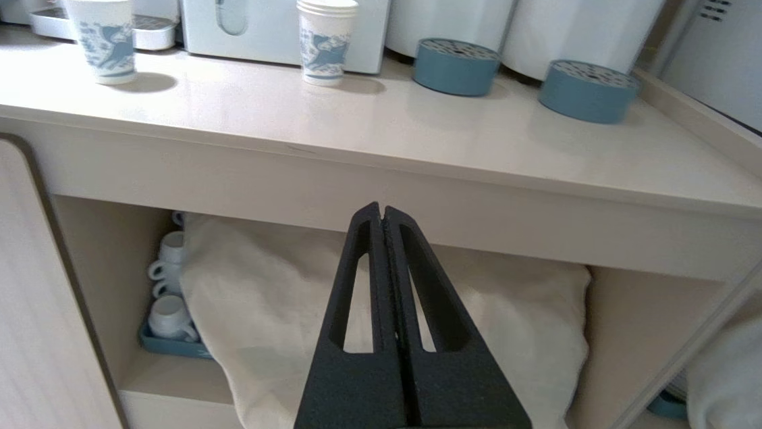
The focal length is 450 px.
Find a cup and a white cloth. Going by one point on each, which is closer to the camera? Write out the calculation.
Cup: pixel (327, 11), depth ≈ 53.8 cm
White cloth: pixel (260, 265), depth ≈ 75.7 cm
Depths: 53.8 < 75.7
Closer: cup
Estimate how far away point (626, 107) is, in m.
0.60
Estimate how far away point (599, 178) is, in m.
0.46
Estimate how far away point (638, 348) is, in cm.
66.4
